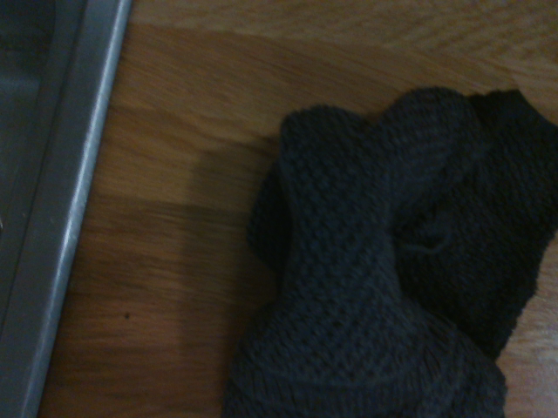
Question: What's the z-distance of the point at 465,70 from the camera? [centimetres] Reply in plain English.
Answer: Looks like 30.5cm.

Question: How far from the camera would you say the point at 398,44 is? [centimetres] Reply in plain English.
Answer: That's 31.2cm.

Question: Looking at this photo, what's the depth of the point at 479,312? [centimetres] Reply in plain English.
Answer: It's 26.0cm away.

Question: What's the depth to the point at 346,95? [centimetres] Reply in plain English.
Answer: Approximately 30.9cm.

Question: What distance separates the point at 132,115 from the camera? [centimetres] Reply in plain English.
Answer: The depth is 31.6cm.

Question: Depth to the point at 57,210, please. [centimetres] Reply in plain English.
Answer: Around 28.7cm.

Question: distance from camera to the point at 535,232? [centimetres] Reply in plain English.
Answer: That's 26.7cm.

